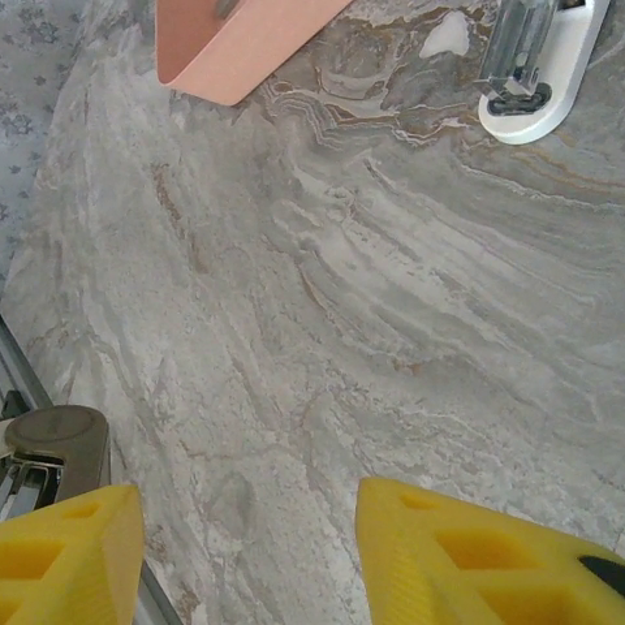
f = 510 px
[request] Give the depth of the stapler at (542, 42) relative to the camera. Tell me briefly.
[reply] Maybe 149 mm.
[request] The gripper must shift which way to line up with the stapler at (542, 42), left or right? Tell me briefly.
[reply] The answer is right.
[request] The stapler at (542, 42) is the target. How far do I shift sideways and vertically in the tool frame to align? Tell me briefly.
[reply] It's 88 mm right and 81 mm up.
